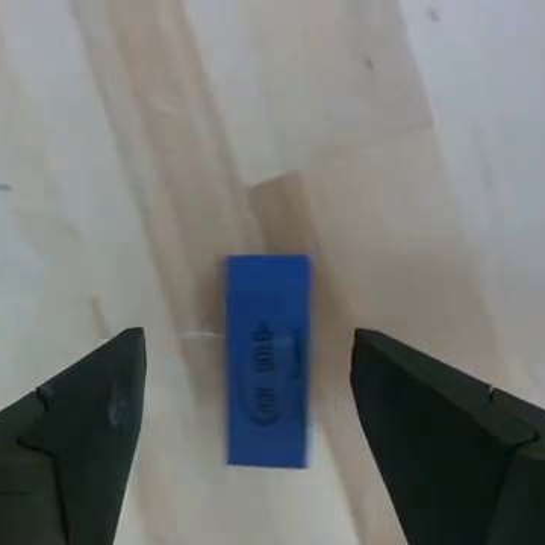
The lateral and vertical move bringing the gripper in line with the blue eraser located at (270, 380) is 0.2 cm right and 0.4 cm down.
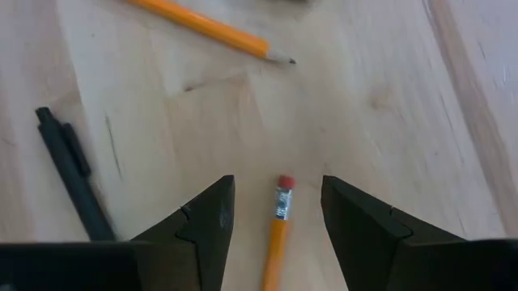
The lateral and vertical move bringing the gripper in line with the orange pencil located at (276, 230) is 0.2 cm left and 2.4 cm down.
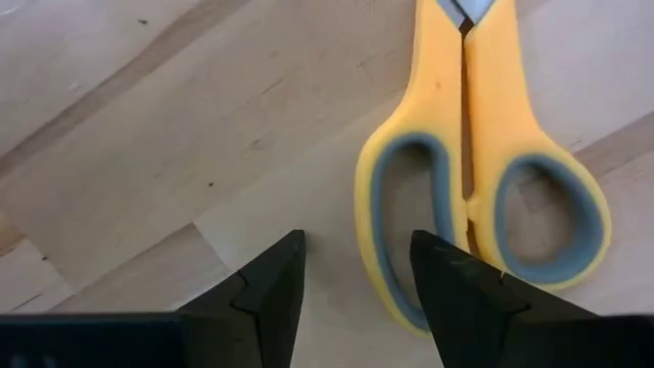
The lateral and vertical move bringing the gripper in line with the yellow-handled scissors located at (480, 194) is 3.2 cm right and 2.2 cm up.
